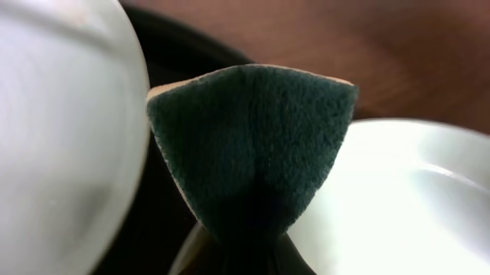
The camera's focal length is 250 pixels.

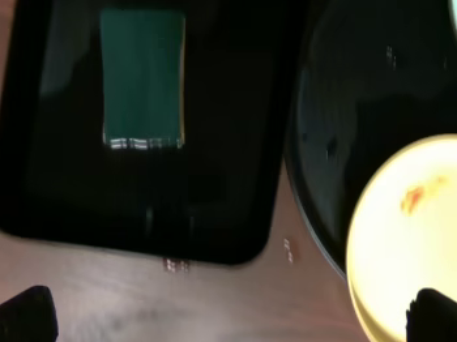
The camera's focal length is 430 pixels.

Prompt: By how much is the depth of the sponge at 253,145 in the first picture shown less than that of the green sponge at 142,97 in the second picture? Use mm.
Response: 219 mm

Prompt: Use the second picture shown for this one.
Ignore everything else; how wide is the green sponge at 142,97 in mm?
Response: 54 mm

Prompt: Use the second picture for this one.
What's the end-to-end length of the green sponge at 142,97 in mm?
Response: 95 mm

